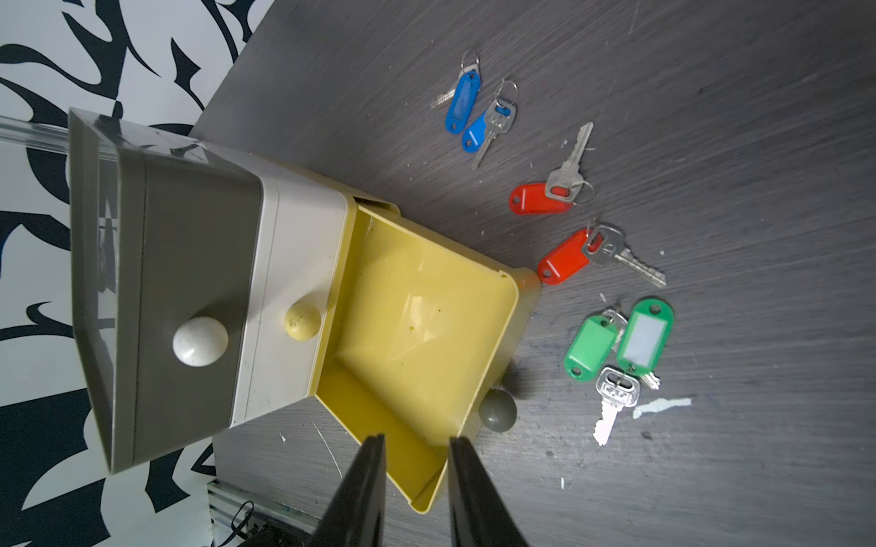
The grey knob seen at (x=497, y=409), left or right of the fingertips, and how much, in centimeters?
Around 5.3cm right.

Robot self-check: advance 20cm in gripper direction; still short of the grey knob seen at (x=497, y=409)?
no

Moving forward 40cm along where it's aimed, does the hand stay short of the pulled-out yellow drawer seen at (x=416, y=308)?
no

Work out how far left or right the pulled-out yellow drawer seen at (x=416, y=308) is from the claw. I need it in centimeters.
1.0cm left, approximately.

